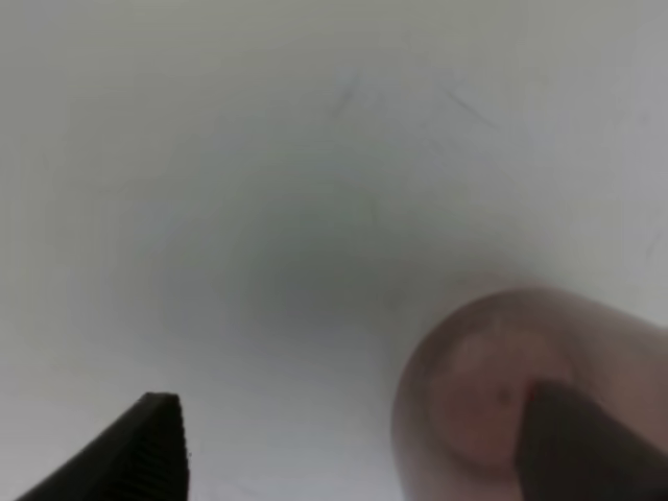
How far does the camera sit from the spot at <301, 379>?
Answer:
158 mm
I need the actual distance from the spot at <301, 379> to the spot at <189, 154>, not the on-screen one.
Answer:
61 mm
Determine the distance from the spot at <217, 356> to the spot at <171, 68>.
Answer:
69 mm
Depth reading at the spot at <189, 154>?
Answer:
149 mm
